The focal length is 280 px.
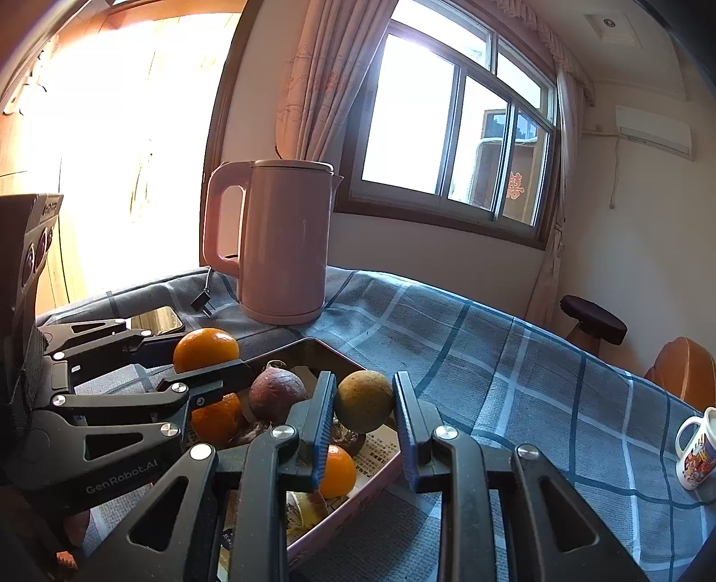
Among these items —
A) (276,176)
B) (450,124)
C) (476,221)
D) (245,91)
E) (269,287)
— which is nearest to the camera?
(276,176)

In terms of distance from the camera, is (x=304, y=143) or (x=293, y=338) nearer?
(x=293, y=338)

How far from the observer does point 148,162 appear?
721mm

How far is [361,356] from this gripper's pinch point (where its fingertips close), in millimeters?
208

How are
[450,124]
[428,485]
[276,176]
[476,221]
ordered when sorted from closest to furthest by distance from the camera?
[428,485]
[276,176]
[450,124]
[476,221]

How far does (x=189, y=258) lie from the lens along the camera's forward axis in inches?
38.02

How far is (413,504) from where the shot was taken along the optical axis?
0.166 metres

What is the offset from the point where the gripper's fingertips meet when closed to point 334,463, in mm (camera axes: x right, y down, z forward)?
(-18, 66, 31)

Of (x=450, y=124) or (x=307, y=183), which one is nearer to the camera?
(x=307, y=183)

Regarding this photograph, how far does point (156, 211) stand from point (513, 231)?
83.53 inches

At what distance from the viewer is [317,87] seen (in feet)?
2.436

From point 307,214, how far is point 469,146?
1493 millimetres

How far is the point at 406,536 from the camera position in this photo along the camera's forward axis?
0.140 metres

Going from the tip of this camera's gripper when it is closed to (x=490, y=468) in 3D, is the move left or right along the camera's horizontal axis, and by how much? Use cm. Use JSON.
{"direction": "right", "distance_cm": 3.7}

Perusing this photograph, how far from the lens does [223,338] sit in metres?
0.142

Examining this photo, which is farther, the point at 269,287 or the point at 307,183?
the point at 269,287

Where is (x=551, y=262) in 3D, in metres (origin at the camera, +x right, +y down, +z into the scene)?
(1.594, -0.383, 1.873)

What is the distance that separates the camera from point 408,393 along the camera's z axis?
3.99 inches

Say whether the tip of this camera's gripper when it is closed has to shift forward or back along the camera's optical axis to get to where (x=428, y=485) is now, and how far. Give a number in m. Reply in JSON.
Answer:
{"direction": "back", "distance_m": 0.064}

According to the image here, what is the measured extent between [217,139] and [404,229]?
3.083 feet

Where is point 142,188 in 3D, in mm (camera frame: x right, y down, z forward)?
(-885, -485, 765)

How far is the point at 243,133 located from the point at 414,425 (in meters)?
1.103

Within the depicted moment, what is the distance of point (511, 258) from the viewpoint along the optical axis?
1.769m

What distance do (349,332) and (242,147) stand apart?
2.930ft

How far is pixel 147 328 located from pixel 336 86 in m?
0.977

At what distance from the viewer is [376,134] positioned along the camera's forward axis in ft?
3.620

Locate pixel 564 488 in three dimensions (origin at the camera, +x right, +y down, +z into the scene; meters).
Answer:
(0.054, 0.048, 0.046)
